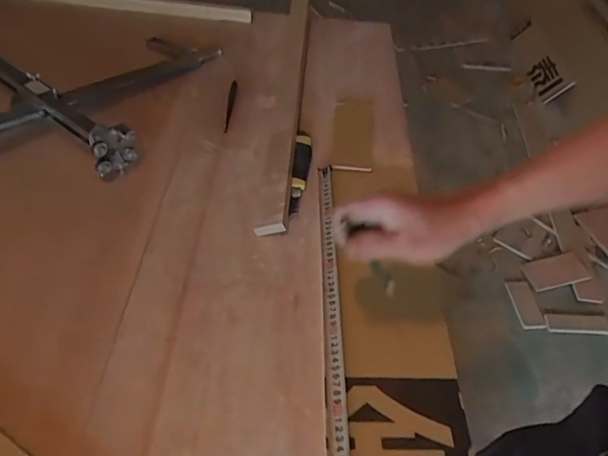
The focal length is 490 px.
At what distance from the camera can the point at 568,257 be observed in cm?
161.1

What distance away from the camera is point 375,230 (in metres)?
0.45

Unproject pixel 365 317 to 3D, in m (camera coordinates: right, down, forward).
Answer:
(0.077, 0.112, 0.615)

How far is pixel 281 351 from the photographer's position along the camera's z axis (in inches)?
22.97

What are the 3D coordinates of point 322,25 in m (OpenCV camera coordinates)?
(0.042, -0.445, 1.085)

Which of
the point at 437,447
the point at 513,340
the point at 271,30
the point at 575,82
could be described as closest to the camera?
the point at 437,447

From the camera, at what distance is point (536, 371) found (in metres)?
1.42

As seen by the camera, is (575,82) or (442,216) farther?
(575,82)

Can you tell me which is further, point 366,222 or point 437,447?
point 437,447

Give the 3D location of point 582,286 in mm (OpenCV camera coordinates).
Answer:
(906, 189, 1566)

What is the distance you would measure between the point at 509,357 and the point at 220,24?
1197mm

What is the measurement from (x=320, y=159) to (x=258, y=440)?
442 mm

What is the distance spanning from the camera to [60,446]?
19.76 inches

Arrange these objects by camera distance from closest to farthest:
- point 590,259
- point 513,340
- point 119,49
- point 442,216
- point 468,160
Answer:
point 442,216 → point 119,49 → point 513,340 → point 590,259 → point 468,160

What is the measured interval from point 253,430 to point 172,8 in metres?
0.88

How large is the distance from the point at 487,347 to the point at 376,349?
3.301ft

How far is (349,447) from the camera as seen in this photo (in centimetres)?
50.9

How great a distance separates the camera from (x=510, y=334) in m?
1.48

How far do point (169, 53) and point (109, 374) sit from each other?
2.064 ft

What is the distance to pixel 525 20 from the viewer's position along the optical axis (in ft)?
8.10

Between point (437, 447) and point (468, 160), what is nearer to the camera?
point (437, 447)

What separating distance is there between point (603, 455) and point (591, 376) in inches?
43.32

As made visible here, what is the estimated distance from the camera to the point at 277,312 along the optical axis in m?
0.62
